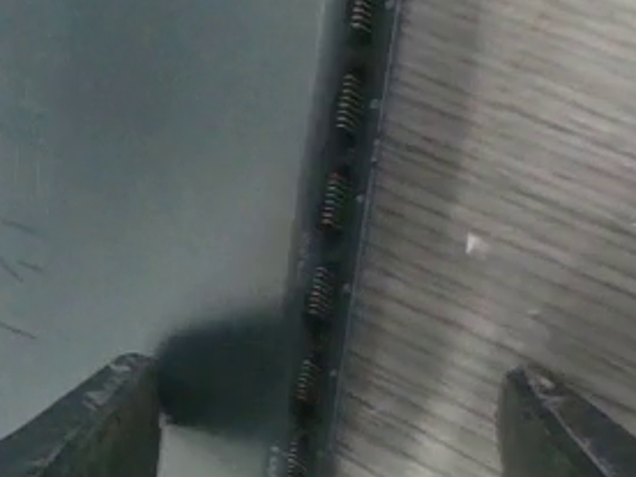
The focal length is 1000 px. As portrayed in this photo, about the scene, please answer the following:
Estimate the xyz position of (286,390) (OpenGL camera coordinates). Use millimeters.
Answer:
(-4, -22, -146)

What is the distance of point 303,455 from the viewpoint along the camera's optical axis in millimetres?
157

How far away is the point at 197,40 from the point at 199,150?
1.6 centimetres

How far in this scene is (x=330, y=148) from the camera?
139mm

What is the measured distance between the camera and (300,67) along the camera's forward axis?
0.14 m

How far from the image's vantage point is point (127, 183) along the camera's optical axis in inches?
5.95

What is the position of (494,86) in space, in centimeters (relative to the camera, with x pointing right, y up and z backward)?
(2.6, 2.2, -14.3)

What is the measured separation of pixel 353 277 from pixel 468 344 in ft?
0.07

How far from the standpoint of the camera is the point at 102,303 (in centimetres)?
15.7

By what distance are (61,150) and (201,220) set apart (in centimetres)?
2.7

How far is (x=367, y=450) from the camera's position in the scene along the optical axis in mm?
165

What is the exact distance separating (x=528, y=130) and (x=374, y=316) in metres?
0.04

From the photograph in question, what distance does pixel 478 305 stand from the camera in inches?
5.94

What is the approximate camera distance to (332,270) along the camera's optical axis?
0.493 feet

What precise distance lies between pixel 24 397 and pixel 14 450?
0.06m

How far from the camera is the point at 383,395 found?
6.35 inches

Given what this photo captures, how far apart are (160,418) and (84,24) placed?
0.06 m

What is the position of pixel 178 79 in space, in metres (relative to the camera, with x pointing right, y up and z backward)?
(-0.020, 0.023, -0.144)
